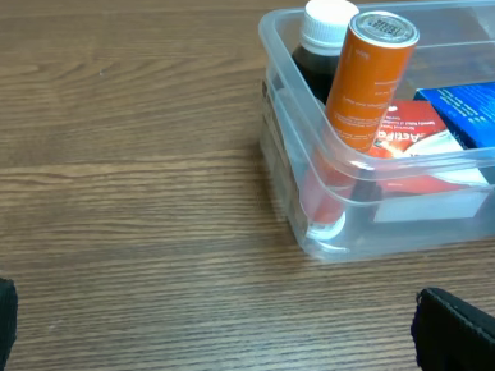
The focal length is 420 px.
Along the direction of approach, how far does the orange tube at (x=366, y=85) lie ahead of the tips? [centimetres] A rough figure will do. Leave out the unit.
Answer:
10
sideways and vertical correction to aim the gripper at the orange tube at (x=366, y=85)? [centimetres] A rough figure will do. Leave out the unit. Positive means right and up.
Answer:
(6, 2)
